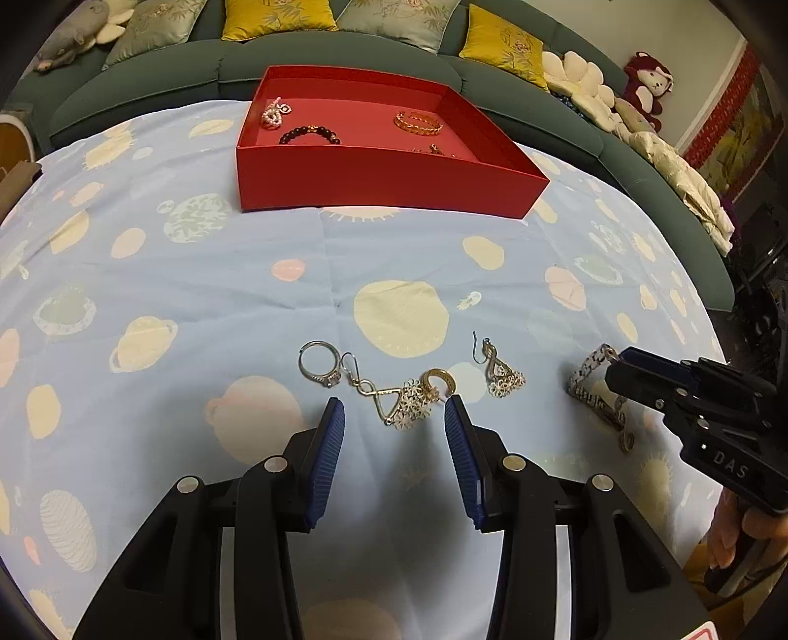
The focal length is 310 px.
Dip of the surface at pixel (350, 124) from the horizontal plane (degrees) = 1
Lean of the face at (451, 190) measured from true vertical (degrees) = 1
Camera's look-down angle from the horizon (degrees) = 56
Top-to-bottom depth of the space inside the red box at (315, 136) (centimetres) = 4.8
